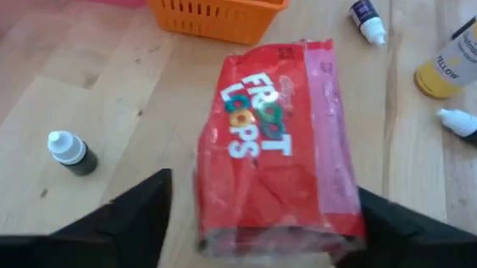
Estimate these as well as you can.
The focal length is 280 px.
If the snack packet near (276,193) is struck on the side facing toward the small white cap near (463,123), which way does it get knocked from the camera's view, left or right?
(1) left
(2) right
(1)

Placing cropped thumbnails of the small white cap near (463,123) and the snack packet near (276,193) side by side in their original left-to-right order, which would be at the left end, the snack packet near (276,193) or the small white cap near (463,123)?
(1) the snack packet
(2) the small white cap
(1)

If both were identical tools, which would look smaller to this wrist camera, the snack packet near (276,193) or the small white cap near (463,123)?
(1) the small white cap
(2) the snack packet
(1)

Suppose the snack packet near (276,193) and the small white-capped dark bottle near (69,150) were aligned directly in front of the lens, one behind the other. Which would be hidden, the small white-capped dark bottle near (69,150) or the snack packet near (276,193)?
(1) the snack packet
(2) the small white-capped dark bottle
(2)

